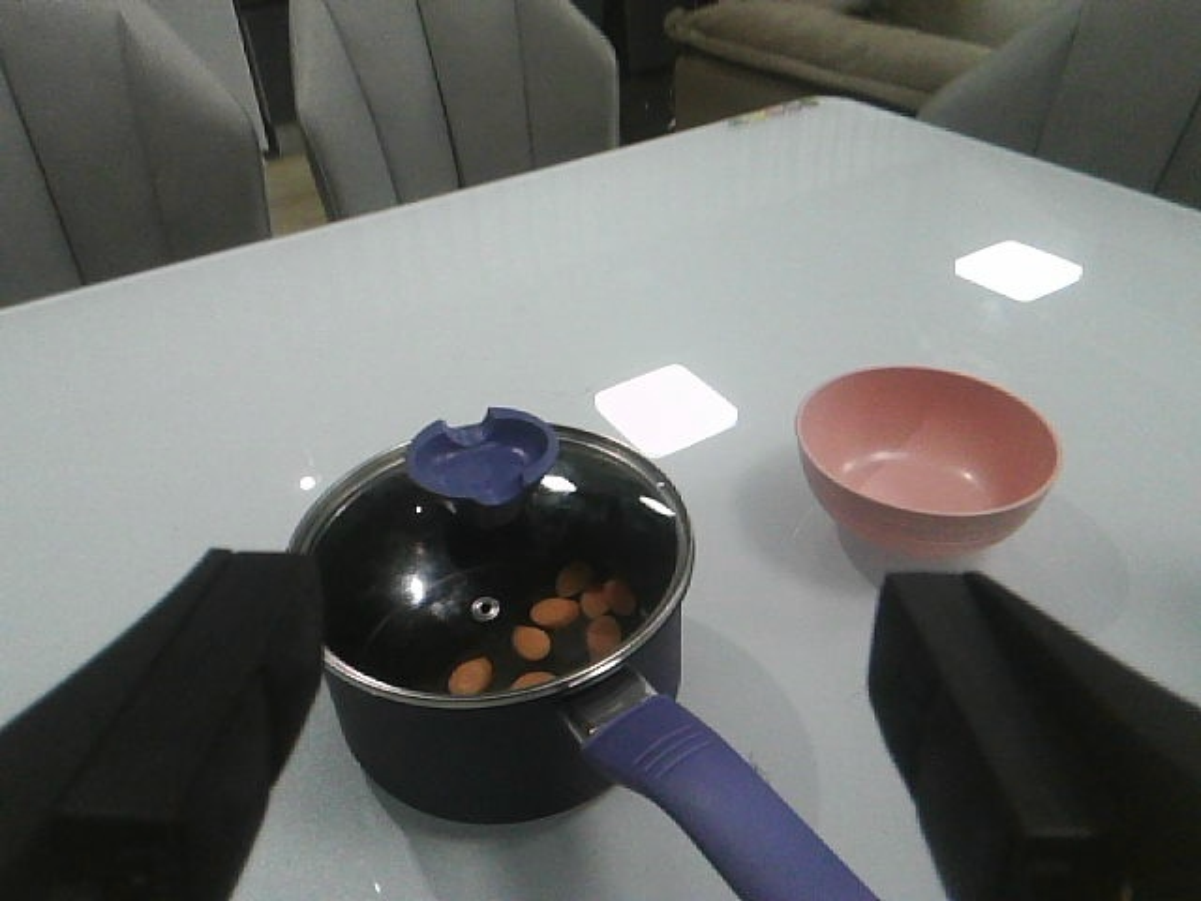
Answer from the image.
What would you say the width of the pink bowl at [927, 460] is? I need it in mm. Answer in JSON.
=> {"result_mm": 130}
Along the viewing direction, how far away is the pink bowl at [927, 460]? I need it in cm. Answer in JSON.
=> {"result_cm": 54.5}
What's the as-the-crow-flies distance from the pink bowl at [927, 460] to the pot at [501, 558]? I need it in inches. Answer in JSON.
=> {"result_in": 10.1}
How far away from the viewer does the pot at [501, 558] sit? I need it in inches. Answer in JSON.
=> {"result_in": 19.5}
